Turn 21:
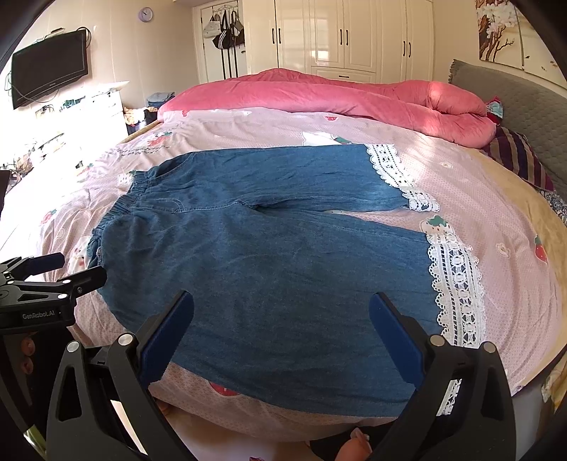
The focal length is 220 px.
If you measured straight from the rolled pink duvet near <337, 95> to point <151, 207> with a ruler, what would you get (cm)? 68.0
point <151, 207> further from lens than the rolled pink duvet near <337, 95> no
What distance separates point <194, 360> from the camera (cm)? 14.5
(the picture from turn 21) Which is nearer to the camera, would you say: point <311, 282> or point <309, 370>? point <309, 370>
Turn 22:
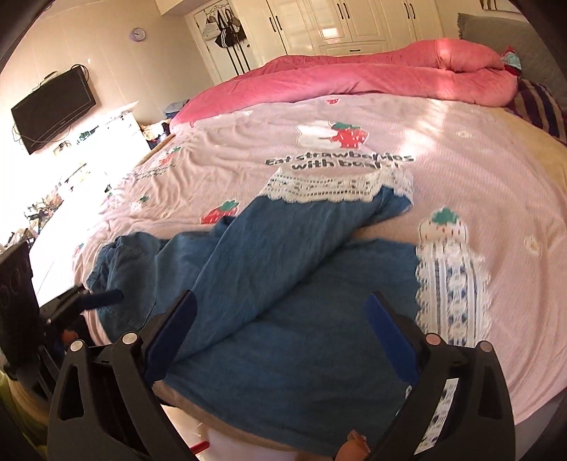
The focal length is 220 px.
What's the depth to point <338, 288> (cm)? 17.5
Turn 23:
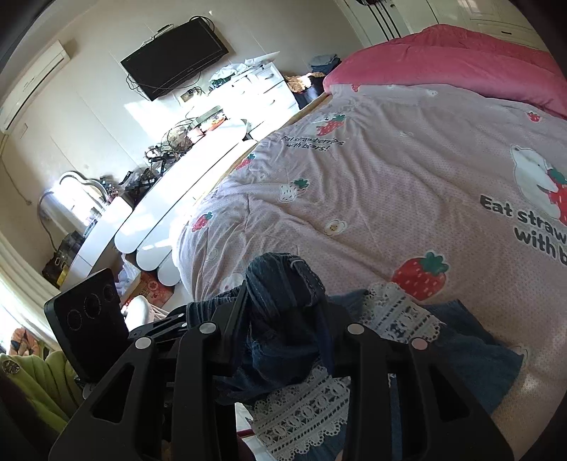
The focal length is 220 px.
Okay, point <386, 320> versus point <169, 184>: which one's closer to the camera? point <386, 320>
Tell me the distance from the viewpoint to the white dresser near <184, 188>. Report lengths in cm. 129.7
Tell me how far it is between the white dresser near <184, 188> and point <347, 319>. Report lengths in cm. 141.7
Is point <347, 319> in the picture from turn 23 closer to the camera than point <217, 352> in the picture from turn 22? yes
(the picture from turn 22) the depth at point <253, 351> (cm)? 16.0
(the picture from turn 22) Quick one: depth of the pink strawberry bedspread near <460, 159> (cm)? 23.6
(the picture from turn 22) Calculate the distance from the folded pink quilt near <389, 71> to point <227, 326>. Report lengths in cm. 77.2
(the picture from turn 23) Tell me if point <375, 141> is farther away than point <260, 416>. yes
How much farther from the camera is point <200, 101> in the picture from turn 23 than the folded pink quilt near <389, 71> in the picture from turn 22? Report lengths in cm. 88.0
